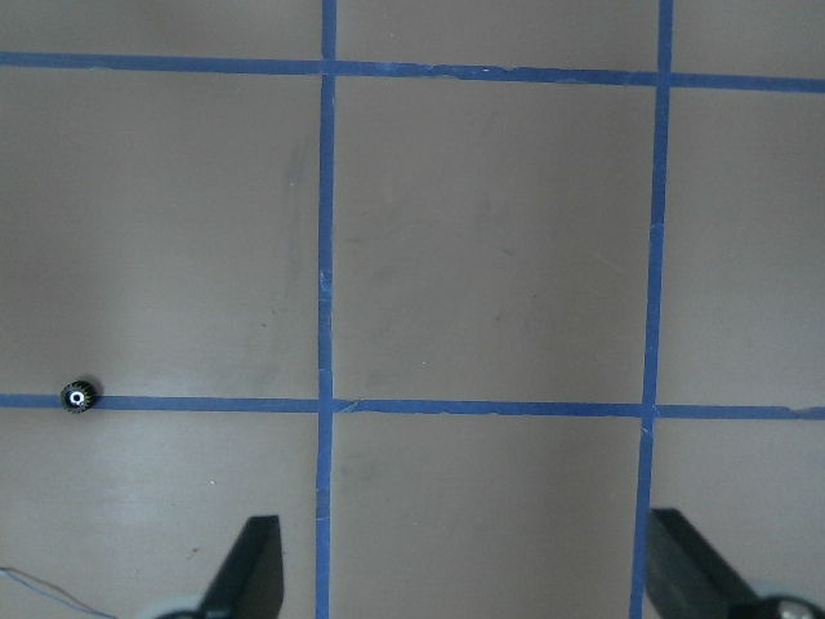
Give me the side offset to the small black toothed bearing gear near 79,396, measured from the fingertips. Answer: In the left-right direction, the small black toothed bearing gear near 79,396 is displaced from the claw by 25.1 centimetres left.
I need the approach-axis distance from the fingertips to the small black toothed bearing gear near 79,396. Answer: In the pointing direction, the distance still to close between the jaws and the small black toothed bearing gear near 79,396 is 26.1 centimetres.
